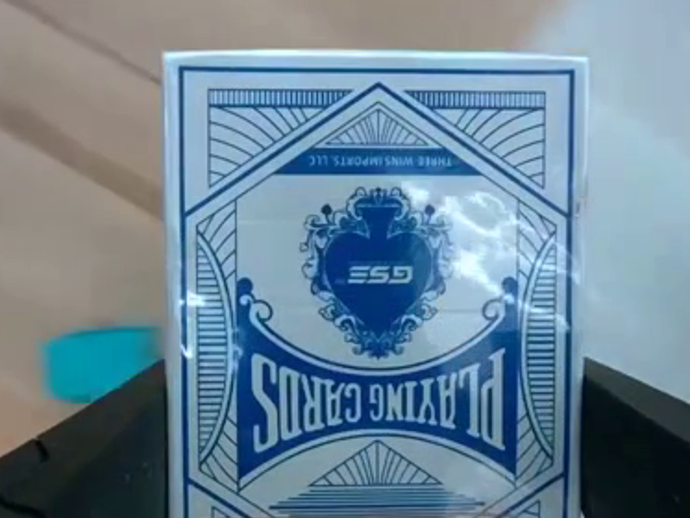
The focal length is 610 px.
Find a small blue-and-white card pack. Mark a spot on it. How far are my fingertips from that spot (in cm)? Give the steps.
Where the fingertips would meet: at (383, 393), depth ≈ 10.9 cm
Small blue-and-white card pack: at (372, 311), depth ≈ 9.2 cm
Forward = object depth − fingertip depth = 9.2 − 10.9 = -1.7 cm
Right of the fingertips ≈ -0.3 cm
Down from the fingertips ≈ -1.5 cm
Distance = √(forward² + right² + down²) = √((-1.7)² + (-0.3)² + (-1.5)²) = 2.3 cm
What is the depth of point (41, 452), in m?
0.071
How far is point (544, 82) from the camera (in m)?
0.092
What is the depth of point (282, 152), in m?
0.091
